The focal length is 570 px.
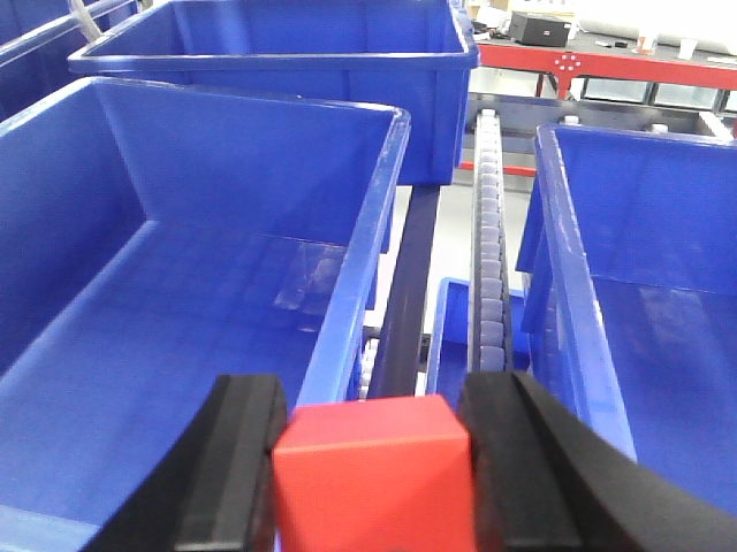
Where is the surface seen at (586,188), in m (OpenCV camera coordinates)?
(0.220, -0.069, 0.578)

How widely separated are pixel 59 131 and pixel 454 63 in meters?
0.410

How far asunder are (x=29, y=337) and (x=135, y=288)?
10.4 cm

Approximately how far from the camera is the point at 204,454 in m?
0.087

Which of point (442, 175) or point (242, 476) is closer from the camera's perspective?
point (242, 476)

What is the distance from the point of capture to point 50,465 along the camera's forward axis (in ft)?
1.358

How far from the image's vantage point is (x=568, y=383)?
1.112 ft

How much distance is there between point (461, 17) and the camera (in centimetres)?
76.6

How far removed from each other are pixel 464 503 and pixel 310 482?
0.026m

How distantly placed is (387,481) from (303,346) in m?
0.436

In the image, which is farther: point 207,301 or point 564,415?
point 207,301

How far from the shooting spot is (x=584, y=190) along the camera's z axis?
0.579m

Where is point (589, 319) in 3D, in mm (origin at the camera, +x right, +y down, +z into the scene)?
(126, 36, 327)

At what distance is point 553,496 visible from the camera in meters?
0.076

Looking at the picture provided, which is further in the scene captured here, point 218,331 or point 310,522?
point 218,331

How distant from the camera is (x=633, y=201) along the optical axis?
576mm

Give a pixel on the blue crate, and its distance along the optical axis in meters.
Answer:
(232,289), 0.588 meters

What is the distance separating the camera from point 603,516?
6.7cm
